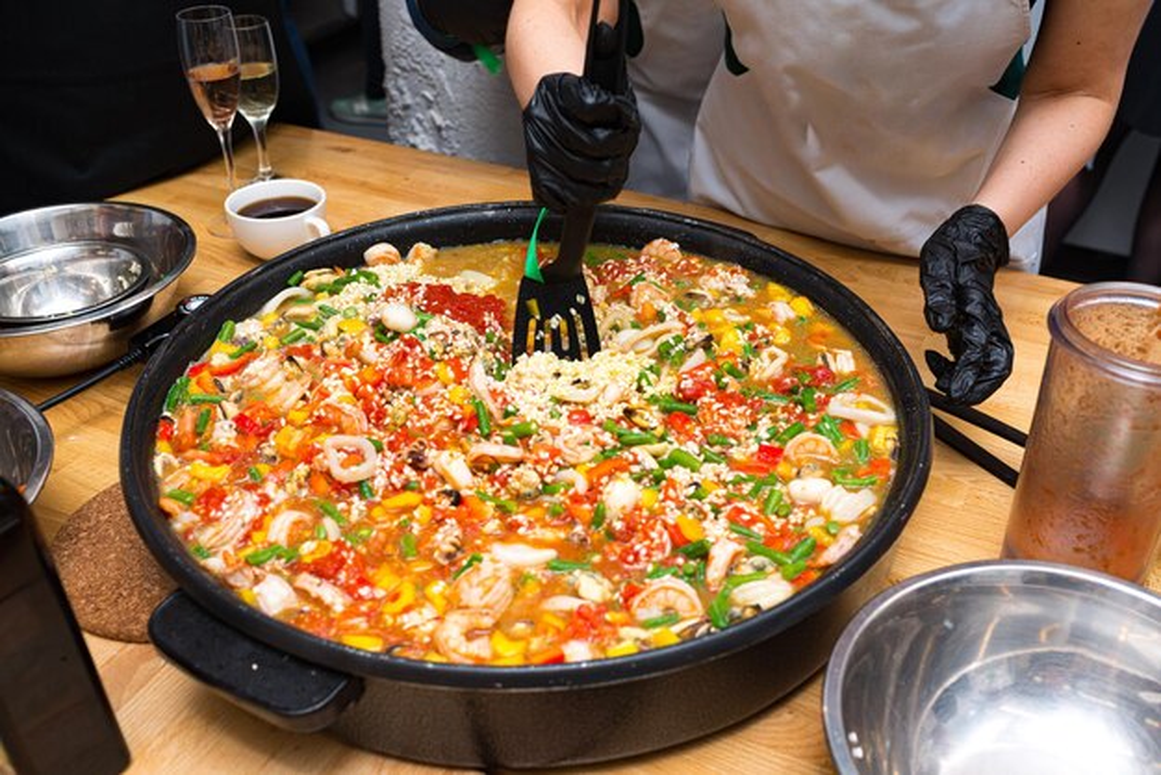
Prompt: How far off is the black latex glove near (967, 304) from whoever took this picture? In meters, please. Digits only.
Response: 1.31

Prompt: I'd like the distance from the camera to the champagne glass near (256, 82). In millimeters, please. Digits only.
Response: 1693

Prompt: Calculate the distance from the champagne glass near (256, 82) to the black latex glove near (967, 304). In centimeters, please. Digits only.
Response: 85

